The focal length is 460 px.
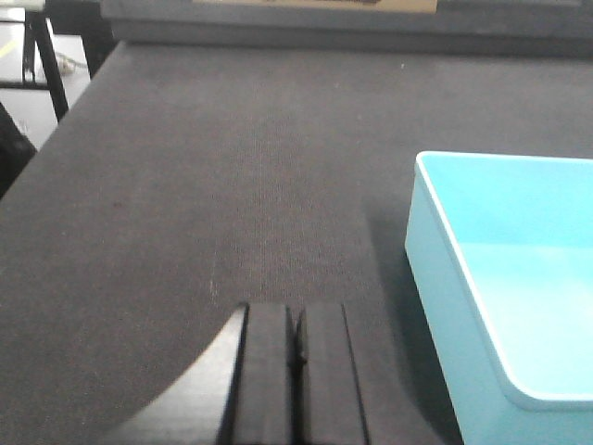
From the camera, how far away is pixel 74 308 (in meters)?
0.39

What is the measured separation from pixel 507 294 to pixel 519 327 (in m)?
0.04

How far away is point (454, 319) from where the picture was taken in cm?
32.2

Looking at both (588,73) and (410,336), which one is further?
(588,73)

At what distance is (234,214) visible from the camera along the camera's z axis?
49.9 cm

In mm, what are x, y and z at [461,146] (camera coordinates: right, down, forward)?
(244, -77, 637)

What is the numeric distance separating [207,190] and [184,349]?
21.4cm

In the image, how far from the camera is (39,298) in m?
0.40

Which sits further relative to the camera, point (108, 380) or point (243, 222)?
point (243, 222)

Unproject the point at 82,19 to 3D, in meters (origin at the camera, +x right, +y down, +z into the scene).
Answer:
(-0.533, -0.487, 1.230)

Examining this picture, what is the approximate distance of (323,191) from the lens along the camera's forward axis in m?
0.54

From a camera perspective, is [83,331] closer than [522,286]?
Yes

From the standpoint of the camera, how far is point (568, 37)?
0.91 m

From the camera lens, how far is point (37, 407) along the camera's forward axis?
319 millimetres

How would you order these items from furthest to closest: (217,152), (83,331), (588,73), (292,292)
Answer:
(588,73) → (217,152) → (292,292) → (83,331)

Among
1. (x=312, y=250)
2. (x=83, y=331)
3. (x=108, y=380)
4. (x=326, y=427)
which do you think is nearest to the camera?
(x=326, y=427)

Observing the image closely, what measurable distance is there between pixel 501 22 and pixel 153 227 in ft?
2.58

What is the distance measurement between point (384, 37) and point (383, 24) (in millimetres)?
25

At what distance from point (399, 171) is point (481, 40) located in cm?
49.2

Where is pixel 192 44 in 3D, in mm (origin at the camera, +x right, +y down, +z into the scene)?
(-178, -306, 897)

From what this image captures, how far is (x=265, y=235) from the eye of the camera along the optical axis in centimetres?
47.2

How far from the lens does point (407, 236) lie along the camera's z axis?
0.45 metres

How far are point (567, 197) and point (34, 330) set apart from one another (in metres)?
0.48
